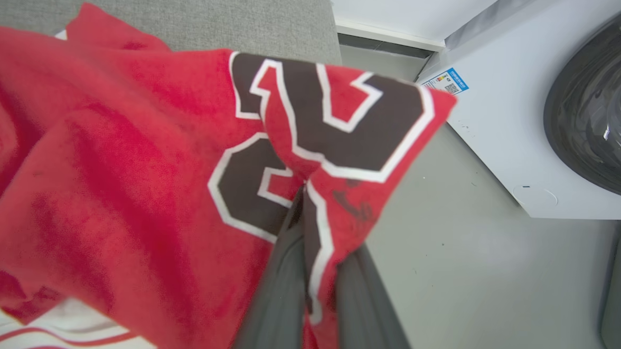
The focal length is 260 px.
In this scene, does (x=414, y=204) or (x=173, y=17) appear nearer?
(x=173, y=17)

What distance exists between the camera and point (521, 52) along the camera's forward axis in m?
0.537

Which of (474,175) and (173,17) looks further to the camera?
(474,175)

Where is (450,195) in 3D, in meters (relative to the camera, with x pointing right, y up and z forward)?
(0.423, -0.065, 0.769)

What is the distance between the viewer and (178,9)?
6.75 inches

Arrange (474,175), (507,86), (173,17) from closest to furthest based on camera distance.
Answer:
(173,17) < (507,86) < (474,175)

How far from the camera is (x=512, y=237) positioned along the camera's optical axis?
2.747 ft

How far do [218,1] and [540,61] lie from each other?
66.8 centimetres

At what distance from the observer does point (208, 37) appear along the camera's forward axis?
0.586ft

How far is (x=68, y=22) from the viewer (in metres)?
0.143

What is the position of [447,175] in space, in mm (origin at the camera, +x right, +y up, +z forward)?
(416, -4, 775)

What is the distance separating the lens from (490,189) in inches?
34.06

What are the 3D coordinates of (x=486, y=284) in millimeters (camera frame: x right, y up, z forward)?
(517, -325, 733)

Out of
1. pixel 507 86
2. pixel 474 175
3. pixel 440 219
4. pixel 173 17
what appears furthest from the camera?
pixel 474 175

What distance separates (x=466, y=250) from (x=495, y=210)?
21.9cm

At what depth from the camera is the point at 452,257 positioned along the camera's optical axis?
0.712 m

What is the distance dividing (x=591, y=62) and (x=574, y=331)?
817 mm

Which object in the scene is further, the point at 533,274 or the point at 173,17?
the point at 533,274

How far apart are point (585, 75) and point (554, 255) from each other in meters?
0.708

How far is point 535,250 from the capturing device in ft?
2.775

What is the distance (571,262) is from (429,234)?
0.650m

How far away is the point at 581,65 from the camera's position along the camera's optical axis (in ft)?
1.512

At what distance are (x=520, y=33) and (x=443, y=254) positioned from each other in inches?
21.71
